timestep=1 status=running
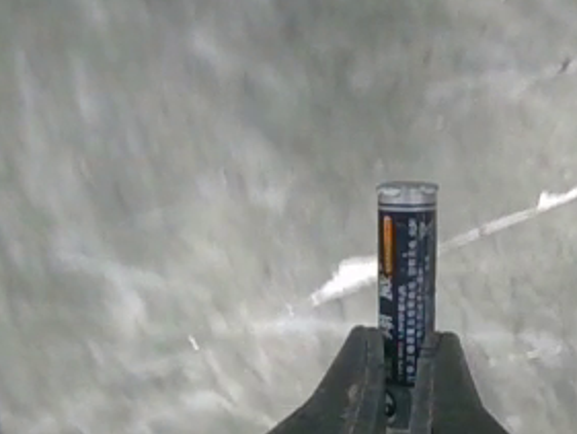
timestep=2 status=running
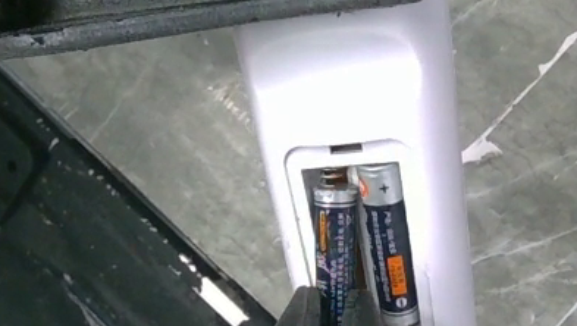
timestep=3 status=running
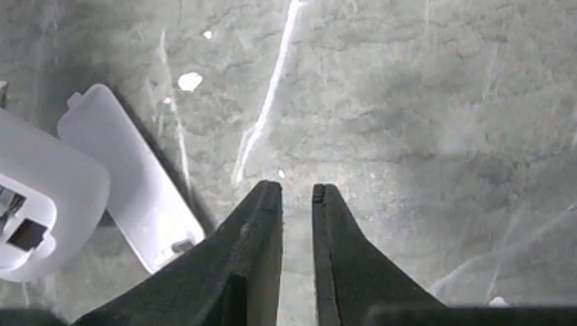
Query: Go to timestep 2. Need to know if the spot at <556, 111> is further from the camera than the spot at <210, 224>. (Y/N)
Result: N
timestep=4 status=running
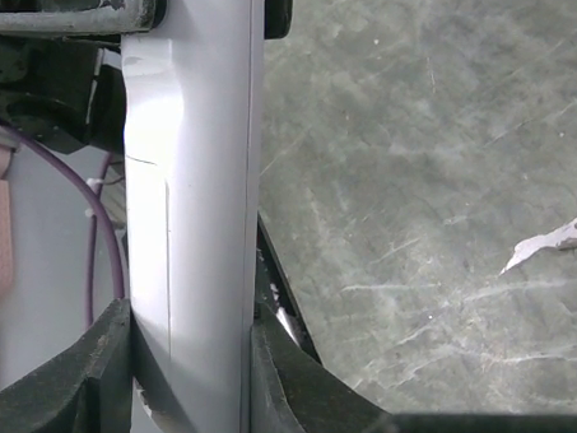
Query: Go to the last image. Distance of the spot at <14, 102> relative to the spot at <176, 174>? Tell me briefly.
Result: Estimated: 0.270 meters.
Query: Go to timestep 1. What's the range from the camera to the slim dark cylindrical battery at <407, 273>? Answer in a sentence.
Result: I'd estimate 0.137 meters.
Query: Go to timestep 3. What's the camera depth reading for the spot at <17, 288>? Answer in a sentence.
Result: I'd say 0.253 meters.
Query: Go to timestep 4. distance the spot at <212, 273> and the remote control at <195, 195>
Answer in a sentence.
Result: I get 0.017 meters.
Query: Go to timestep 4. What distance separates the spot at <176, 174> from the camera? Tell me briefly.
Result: Looks like 0.112 meters.
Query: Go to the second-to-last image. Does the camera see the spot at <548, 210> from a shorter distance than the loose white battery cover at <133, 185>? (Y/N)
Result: Y
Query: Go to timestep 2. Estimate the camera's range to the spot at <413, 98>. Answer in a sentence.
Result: I'd say 0.127 meters.
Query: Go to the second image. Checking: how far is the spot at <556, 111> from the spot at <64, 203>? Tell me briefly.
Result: roughly 0.248 meters
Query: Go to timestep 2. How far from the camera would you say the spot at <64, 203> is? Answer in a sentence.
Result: I'd say 0.345 meters.
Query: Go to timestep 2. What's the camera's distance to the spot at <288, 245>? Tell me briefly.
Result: 0.147 meters from the camera.
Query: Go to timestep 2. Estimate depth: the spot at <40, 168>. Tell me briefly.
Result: Depth: 0.345 meters.
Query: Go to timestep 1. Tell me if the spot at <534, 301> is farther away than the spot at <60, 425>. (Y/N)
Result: N
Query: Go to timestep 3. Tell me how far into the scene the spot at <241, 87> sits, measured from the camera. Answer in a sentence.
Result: That's 0.187 meters.
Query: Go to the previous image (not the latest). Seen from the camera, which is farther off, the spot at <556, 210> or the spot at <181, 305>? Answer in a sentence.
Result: I'd go with the spot at <556, 210>.
